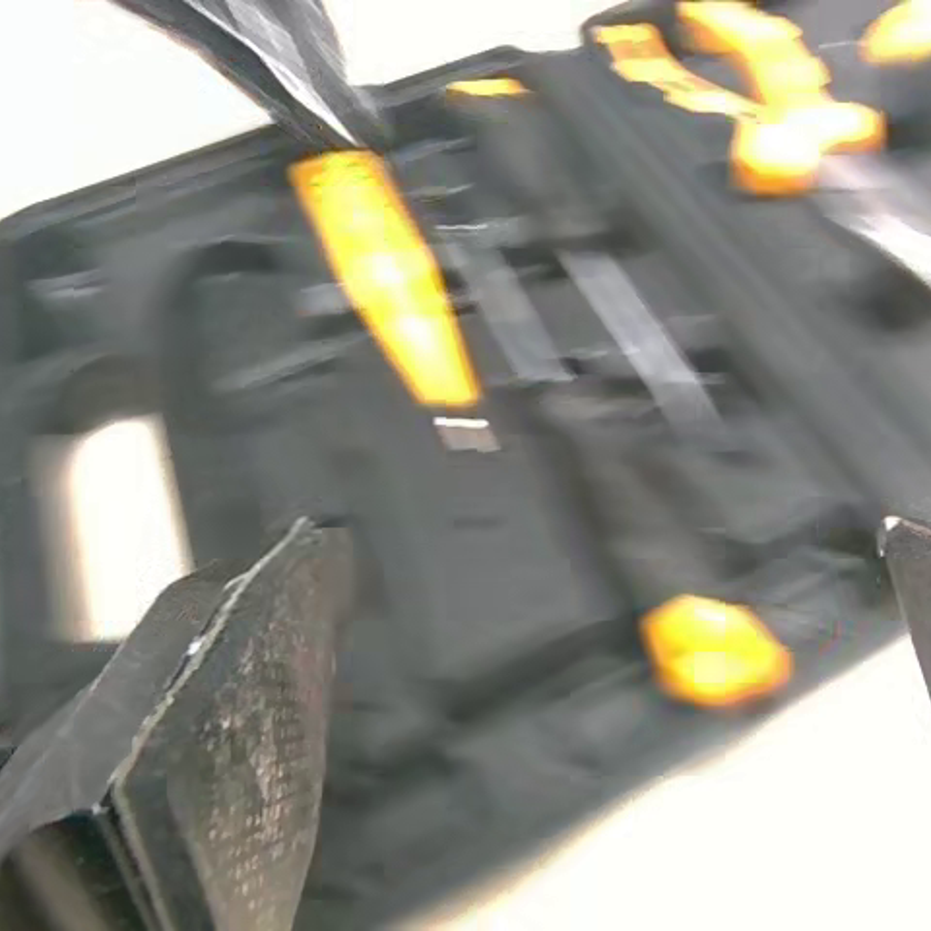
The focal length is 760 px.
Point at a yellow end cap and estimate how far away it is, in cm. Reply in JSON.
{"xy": [714, 654], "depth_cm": 15.6}
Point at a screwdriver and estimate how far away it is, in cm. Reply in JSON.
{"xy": [513, 130], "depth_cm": 24.3}
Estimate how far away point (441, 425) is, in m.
0.191
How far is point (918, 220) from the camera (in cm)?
21.0
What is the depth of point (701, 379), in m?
0.195
